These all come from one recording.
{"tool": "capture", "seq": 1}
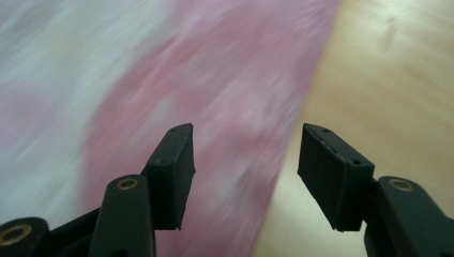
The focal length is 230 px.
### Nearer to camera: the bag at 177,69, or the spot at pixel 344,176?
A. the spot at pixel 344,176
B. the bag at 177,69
A

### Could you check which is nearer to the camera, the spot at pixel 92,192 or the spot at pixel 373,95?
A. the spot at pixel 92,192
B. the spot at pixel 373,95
A

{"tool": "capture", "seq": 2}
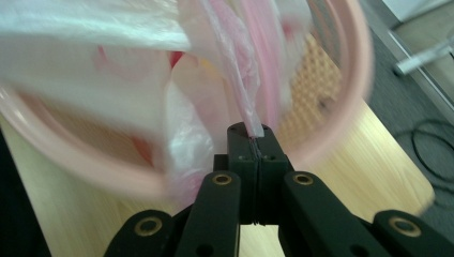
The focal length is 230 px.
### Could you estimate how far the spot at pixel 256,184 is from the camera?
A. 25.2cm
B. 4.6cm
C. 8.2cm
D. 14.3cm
C

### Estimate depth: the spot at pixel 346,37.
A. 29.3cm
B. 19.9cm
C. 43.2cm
B

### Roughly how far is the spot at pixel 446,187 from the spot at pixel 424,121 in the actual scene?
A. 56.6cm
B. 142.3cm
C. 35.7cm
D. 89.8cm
C

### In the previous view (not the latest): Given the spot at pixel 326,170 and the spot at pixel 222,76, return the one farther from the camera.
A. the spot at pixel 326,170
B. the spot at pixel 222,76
B

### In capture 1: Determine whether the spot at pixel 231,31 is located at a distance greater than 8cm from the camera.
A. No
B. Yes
B

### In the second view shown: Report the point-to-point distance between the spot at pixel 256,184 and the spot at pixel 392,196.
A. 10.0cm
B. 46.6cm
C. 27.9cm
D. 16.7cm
B

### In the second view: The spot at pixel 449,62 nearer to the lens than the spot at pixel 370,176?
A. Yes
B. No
B

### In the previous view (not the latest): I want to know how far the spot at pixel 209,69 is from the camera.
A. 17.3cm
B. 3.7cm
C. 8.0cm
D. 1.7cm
A

